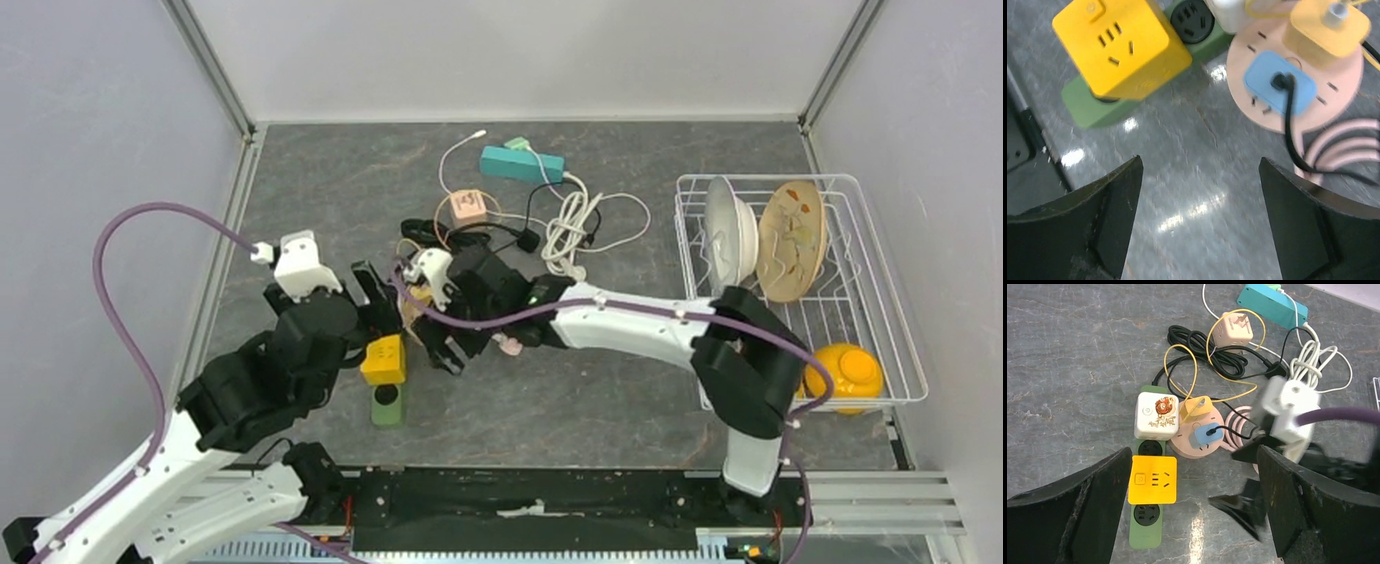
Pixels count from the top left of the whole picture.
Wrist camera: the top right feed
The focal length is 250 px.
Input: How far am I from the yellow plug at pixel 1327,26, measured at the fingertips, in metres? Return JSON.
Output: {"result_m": 0.109}
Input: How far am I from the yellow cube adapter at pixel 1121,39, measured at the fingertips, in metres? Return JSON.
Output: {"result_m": 0.089}
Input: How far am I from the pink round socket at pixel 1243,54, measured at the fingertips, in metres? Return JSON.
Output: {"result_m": 0.096}
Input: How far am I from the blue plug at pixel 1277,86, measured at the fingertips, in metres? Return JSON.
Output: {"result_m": 0.065}
